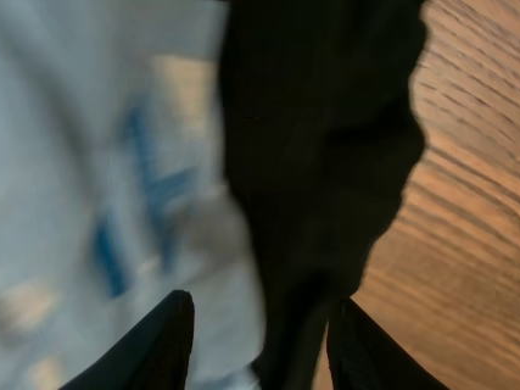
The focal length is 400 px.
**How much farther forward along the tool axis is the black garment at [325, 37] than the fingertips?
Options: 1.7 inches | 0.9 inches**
1.7 inches

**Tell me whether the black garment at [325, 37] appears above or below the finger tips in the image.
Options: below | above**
above

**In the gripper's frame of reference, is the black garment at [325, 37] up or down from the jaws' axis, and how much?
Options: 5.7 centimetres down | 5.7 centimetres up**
5.7 centimetres up

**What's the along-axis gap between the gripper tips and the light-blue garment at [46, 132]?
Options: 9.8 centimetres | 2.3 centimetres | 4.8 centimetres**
2.3 centimetres

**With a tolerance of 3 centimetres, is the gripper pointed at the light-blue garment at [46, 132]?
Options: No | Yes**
No

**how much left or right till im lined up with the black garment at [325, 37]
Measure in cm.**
1.8 centimetres right

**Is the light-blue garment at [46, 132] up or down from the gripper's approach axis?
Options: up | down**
up

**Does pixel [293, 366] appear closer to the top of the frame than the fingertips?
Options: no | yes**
no

